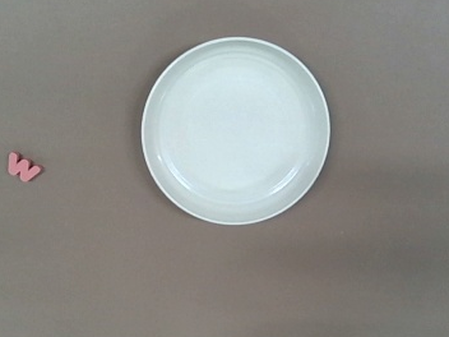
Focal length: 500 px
the plate located at column 235, row 132_width - 19.8 cm
